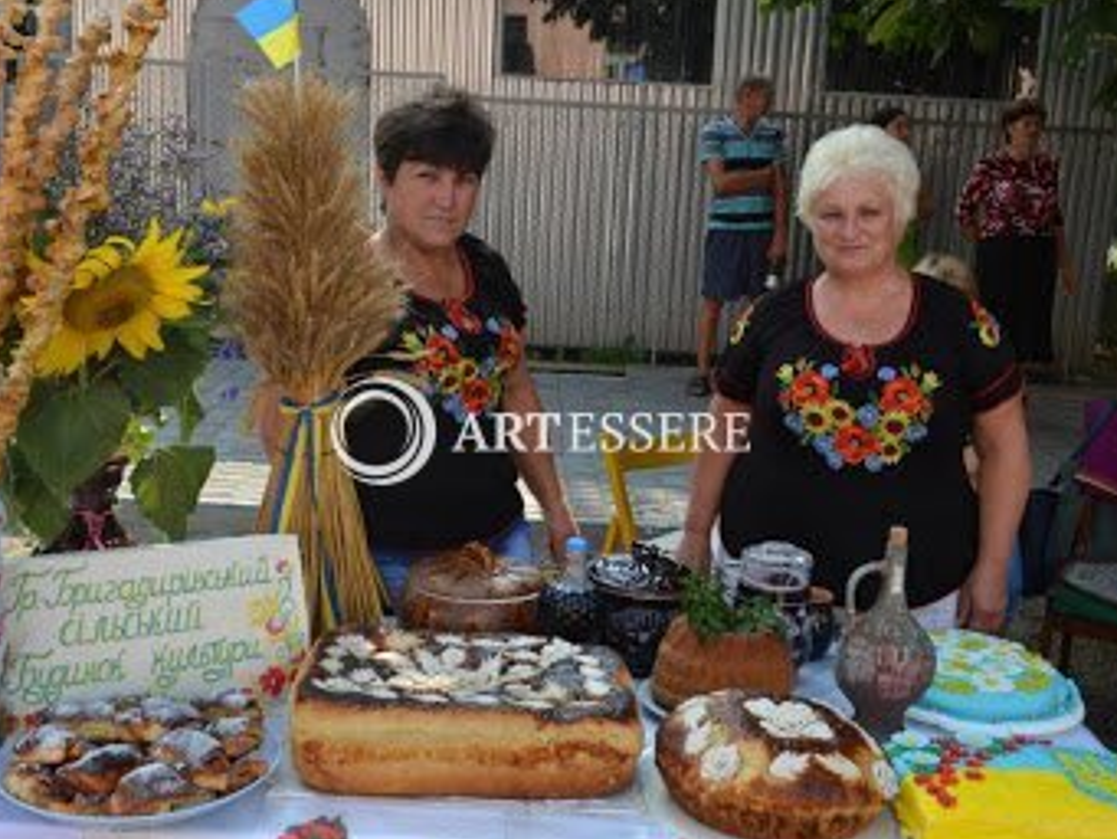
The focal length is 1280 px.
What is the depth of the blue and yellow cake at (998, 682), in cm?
171.3
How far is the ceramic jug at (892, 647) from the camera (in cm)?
159.1
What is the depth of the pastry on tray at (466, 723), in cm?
142.1
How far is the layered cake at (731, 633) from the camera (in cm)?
160.8
